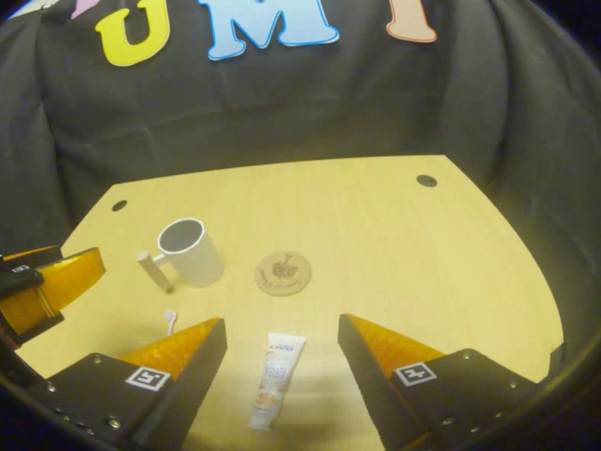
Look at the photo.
Input: To set a cup down right next to the white cup, which side of the image should it go on, left or right?
Output: left
Input: If the image were mirrored left-to-right, which side would the white cup be on relative to the toothpaste, right or left?
Output: right
Input: Cropping away the upper part of the picture bit by bit, which of the toothpaste or the white cup is the last to remain?
Output: the toothpaste
